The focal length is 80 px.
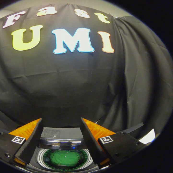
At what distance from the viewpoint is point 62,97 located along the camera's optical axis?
2.400 feet

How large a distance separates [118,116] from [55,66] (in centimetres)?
92.3

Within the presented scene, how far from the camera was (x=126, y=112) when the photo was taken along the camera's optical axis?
748 mm

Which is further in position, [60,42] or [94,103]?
[94,103]

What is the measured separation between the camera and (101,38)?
63.8 cm

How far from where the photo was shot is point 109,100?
3.255ft

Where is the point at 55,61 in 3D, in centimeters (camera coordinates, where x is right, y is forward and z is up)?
(-24.9, 60.2, 25.1)

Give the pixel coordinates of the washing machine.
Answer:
[61, 134]

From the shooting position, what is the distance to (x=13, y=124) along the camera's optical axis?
2.058 ft

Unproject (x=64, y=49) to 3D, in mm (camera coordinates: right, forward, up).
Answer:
(-167, 583, 369)

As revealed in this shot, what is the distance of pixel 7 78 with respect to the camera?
0.465 meters

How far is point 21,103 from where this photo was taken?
60.4cm

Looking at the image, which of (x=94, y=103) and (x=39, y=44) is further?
(x=94, y=103)

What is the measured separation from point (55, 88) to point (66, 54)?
361 millimetres

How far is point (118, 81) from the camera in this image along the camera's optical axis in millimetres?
861

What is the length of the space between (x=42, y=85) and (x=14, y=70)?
1.112 feet

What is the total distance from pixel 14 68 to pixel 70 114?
2.671ft
